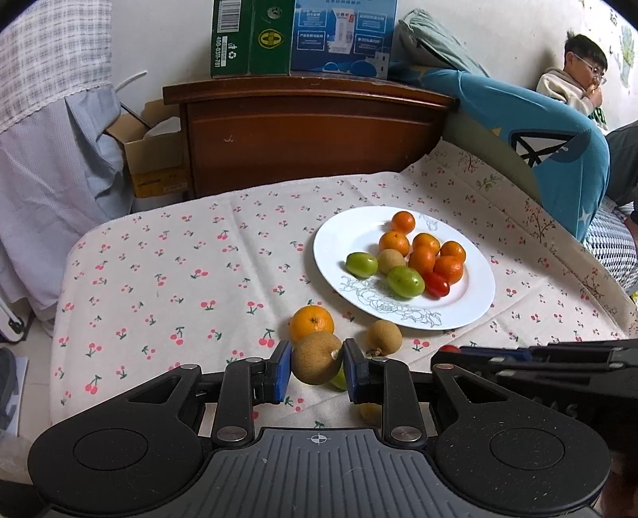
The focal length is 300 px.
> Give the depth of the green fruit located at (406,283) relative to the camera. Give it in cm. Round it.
26
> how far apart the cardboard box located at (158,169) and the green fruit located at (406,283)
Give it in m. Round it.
0.52
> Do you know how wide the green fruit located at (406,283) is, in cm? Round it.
3
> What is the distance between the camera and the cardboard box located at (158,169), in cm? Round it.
51
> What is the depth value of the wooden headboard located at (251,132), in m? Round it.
0.41
